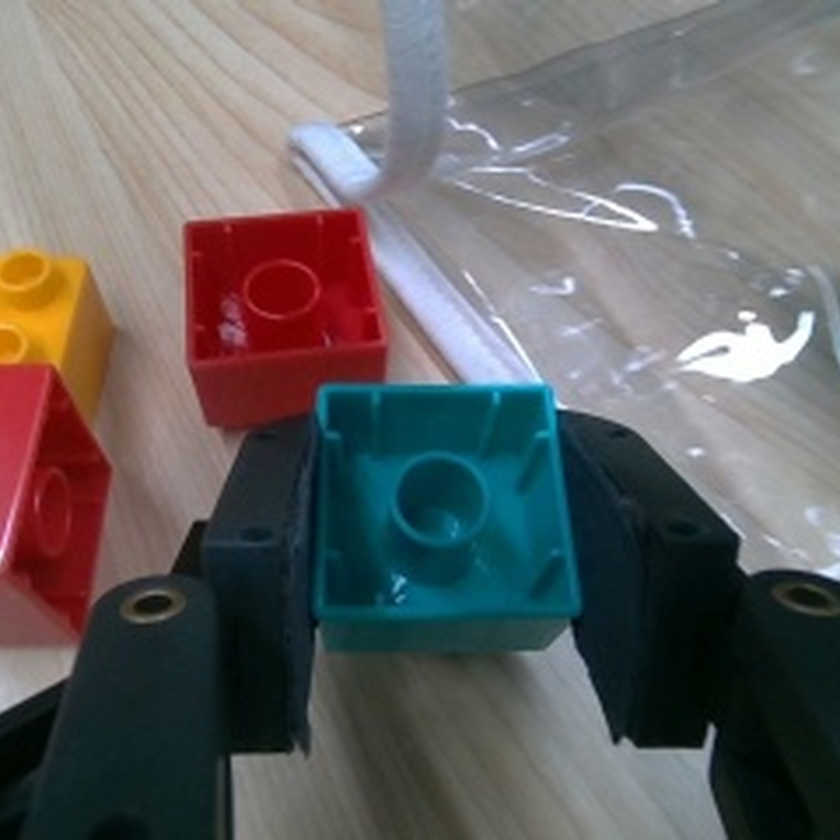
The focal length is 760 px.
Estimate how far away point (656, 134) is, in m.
0.182
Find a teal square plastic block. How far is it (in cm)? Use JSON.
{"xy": [442, 554], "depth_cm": 8.4}
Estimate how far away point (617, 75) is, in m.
0.191
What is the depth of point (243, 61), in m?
0.195
